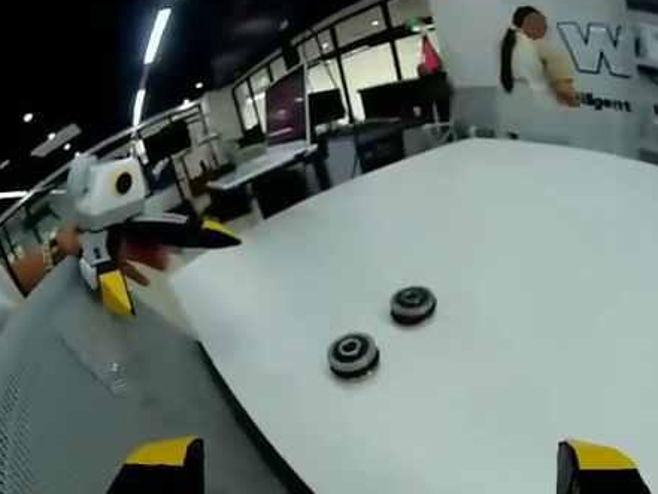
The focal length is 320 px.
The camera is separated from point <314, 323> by 0.326 m.
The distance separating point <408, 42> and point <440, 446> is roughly 3.725 m.
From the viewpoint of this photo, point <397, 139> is 2.285 m away.
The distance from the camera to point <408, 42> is 2.901 m.
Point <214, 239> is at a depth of 0.327 m.
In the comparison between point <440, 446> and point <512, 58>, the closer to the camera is point <440, 446>.
